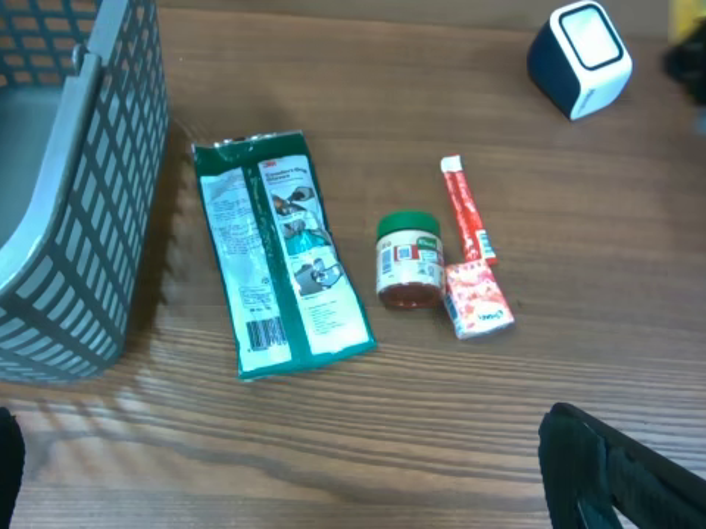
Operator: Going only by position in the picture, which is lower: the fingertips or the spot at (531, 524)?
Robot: the spot at (531, 524)
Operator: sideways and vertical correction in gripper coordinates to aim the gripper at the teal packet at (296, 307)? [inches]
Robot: right: 0.1 inches, then down: 7.1 inches
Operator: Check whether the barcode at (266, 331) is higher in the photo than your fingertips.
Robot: yes
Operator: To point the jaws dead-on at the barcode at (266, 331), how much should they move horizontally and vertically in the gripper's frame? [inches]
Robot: left: 1.0 inches, then down: 7.7 inches
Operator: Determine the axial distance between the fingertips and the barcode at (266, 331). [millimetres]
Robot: 326 millimetres
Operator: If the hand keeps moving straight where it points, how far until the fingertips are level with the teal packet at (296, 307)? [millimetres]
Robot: 347 millimetres
